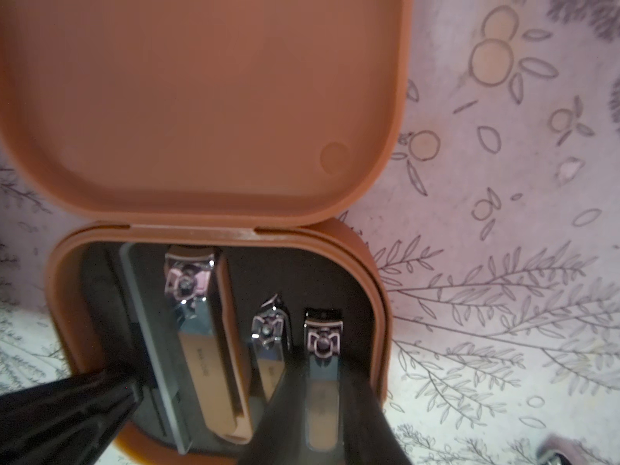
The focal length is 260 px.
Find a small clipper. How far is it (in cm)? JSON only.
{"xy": [269, 328], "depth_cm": 8.8}
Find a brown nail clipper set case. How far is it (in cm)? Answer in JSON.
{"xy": [205, 123], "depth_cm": 7.2}
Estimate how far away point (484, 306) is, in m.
0.09
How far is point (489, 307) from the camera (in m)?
0.09
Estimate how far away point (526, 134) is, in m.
0.07
